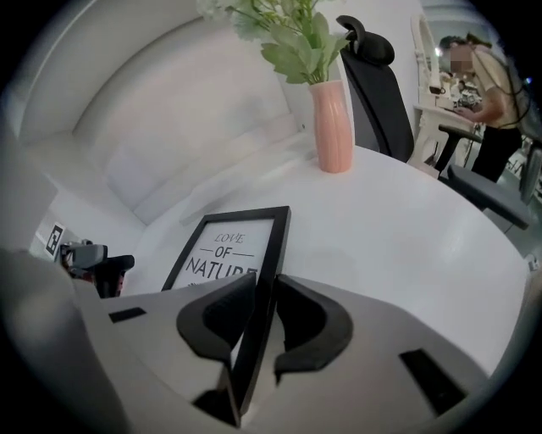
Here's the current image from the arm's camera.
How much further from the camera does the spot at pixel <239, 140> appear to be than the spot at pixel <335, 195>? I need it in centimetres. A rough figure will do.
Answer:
Around 20 cm
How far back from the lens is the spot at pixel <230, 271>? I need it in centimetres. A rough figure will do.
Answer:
Around 13 cm
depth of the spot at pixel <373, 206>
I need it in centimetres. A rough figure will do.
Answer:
Around 12 cm
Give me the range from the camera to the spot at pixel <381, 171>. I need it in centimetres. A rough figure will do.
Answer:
Around 15 cm
